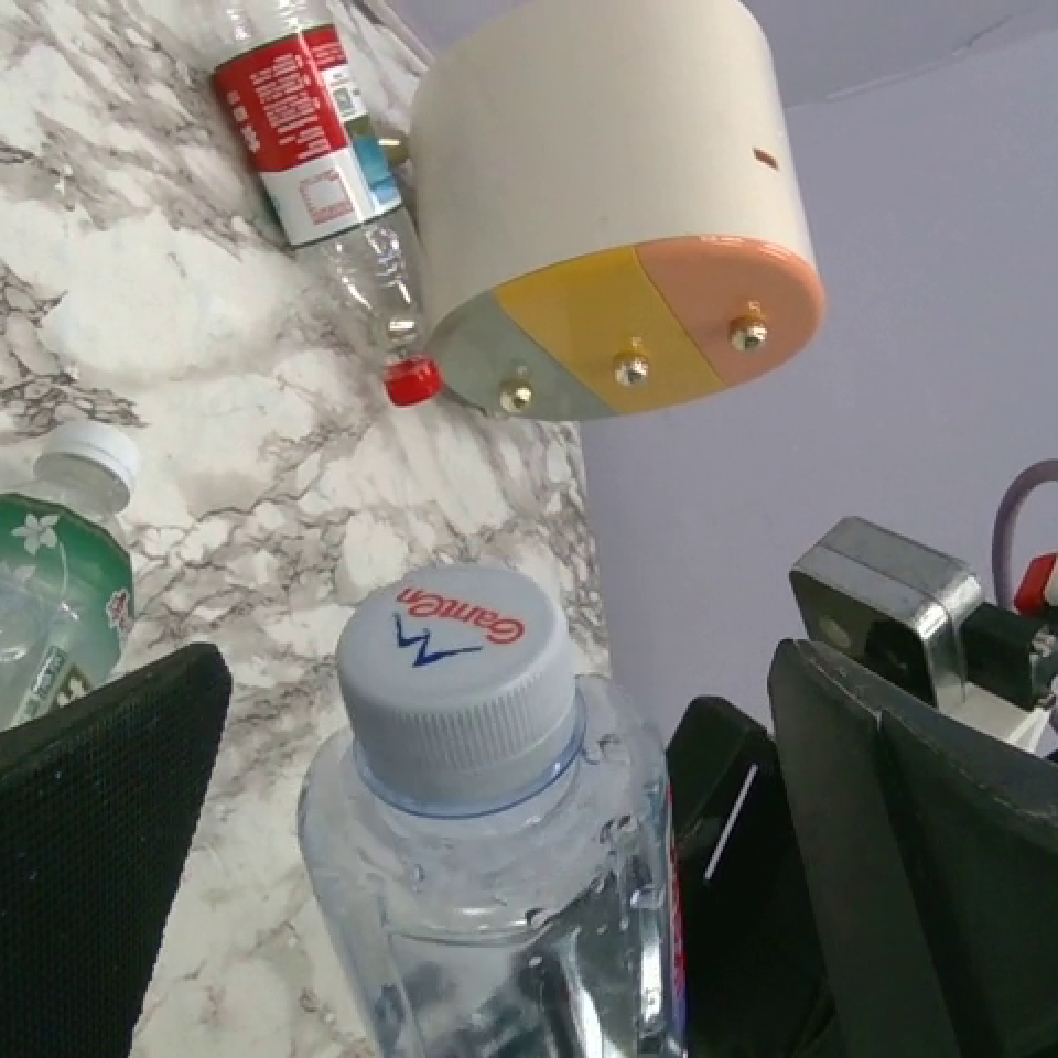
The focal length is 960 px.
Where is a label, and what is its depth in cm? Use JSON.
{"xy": [283, 87], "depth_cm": 44.0}
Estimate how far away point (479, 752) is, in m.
0.126
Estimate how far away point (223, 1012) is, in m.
0.377
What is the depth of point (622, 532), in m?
0.934
